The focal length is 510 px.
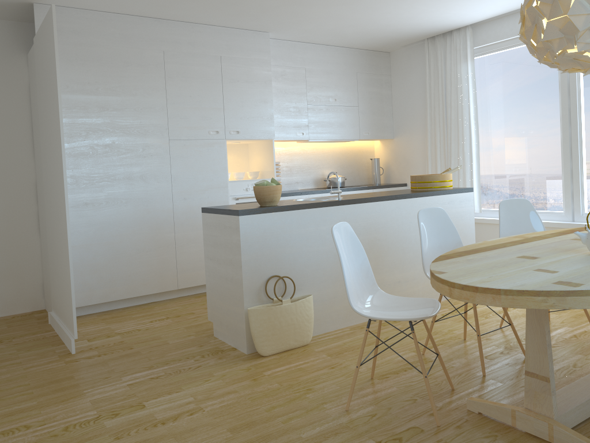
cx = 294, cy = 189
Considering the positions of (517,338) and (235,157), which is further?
(235,157)

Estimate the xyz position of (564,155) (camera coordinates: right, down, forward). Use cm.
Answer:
(266, -33, 502)

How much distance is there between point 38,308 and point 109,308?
735mm

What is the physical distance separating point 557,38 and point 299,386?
86.7 inches

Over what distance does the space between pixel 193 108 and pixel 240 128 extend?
1.79ft

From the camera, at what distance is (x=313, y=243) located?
3.64 meters

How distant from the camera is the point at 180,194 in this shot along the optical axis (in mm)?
4973

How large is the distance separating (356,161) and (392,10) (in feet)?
8.02

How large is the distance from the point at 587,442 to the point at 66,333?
10.7 ft

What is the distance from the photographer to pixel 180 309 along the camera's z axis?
458 centimetres

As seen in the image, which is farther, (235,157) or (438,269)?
(235,157)

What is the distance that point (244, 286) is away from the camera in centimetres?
333

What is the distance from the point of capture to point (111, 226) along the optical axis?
461cm

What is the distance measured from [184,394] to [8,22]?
384cm

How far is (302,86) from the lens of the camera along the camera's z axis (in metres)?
6.03

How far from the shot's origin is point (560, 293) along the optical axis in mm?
1744

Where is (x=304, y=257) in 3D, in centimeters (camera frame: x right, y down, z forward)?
(7, 48, 360)

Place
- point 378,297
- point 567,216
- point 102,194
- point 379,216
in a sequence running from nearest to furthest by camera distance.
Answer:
point 378,297, point 379,216, point 102,194, point 567,216

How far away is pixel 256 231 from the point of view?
3383 millimetres

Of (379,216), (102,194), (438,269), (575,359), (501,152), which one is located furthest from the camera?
(501,152)

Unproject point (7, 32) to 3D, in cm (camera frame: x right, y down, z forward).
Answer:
(-264, -144, 468)

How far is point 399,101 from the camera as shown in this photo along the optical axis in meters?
6.73
